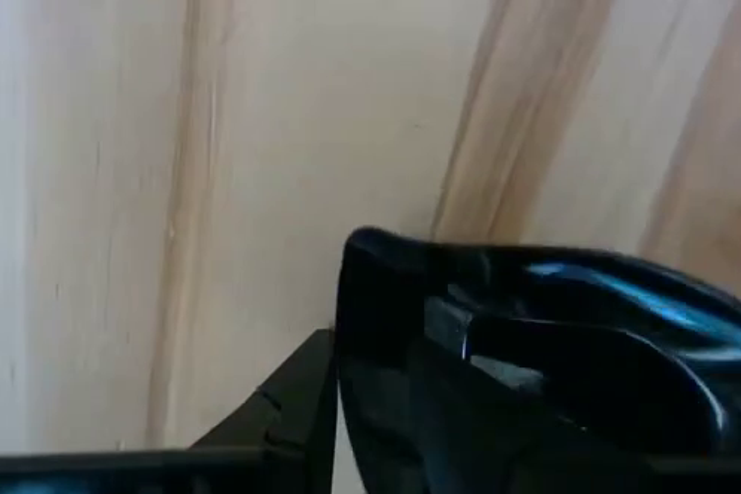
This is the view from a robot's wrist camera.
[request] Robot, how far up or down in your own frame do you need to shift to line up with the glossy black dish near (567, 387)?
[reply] Down: 6 mm
